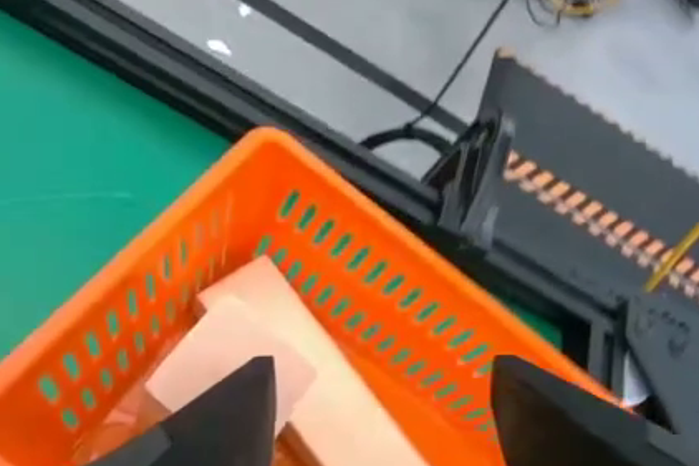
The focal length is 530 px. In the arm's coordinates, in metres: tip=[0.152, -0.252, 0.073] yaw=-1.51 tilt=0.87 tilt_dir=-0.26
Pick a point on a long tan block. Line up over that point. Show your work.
Long tan block: pixel (328, 423)
Going straight down, the gripper lands at: (292, 429)
Error right in the picture ≈ 0.011 m
Error up in the picture ≈ 0.002 m
Picture right, in the arm's axes = (cos(yaw), sin(yaw)) = (cos(-1.51), sin(-1.51)) = (0.061, -0.998)
Picture up, in the arm's axes = (-sin(yaw), cos(yaw)) = (0.998, 0.061)
Move = error right · picture right + error up · picture up = 0.011 · (0.061, -0.998) + 0.002 · (0.998, 0.061) = (0.003, -0.011) m
Goal = tip + move = (0.152, -0.252) + (0.003, -0.011) = (0.155, -0.263) m
Distance to move = √(0.003² + (-0.011)²) = 0.011 m
Lined up already (within 0.02 m)? 0.011 < 0.02, so yes
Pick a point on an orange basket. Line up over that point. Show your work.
Orange basket: pixel (130, 357)
Going straight down, the gripper lands at: (292, 429)
Error right in the picture ≈ -0.050 m
Error up in the picture ≈ 0.016 m
Picture right, in the arm's axes = (cos(yaw), sin(yaw)) = (cos(-1.51), sin(-1.51)) = (0.061, -0.998)
Picture up, in the arm's axes = (-sin(yaw), cos(yaw)) = (0.998, 0.061)
Move = error right · picture right + error up · picture up = -0.050 · (0.061, -0.998) + 0.016 · (0.998, 0.061) = (0.013, 0.051) m
Goal = tip + move = (0.152, -0.252) + (0.013, 0.051) = (0.165, -0.201) m
Distance to move = √(0.013² + 0.051²) = 0.053 m
Lined up already (within 0.02 m)? 0.053 ≥ 0.02, so no
